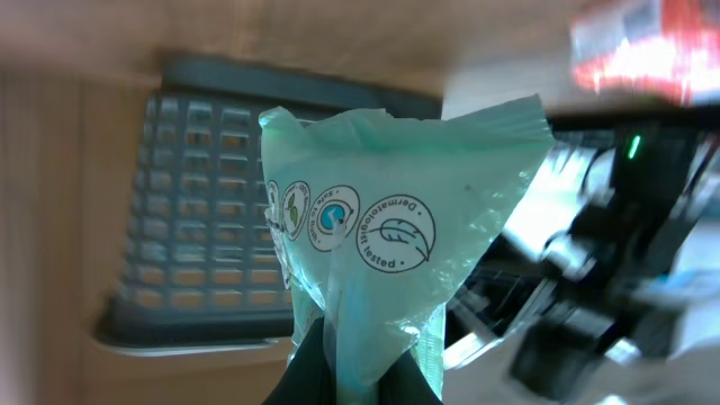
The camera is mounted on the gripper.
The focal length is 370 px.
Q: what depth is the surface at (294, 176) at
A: It's about 9.7 cm away.
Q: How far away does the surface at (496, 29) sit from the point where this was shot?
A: It's about 18.8 cm away.
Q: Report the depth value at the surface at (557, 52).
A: About 20.9 cm from the camera.
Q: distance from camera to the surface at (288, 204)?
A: That's 9.6 cm.
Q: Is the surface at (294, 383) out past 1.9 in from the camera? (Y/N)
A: Y.
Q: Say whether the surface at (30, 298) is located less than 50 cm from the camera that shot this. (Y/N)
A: N.
